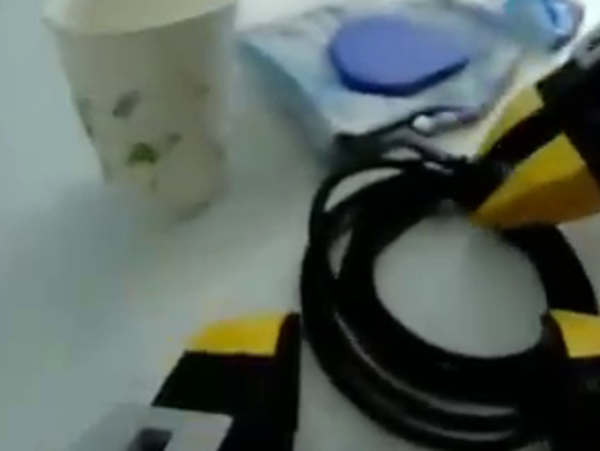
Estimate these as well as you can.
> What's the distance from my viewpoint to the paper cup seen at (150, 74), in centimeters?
11.2 centimeters
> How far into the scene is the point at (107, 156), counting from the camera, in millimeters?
139 millimeters
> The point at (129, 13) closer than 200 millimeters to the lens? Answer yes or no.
Yes
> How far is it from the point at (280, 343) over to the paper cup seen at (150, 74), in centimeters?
7.8 centimeters
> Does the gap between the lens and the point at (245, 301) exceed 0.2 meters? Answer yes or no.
No
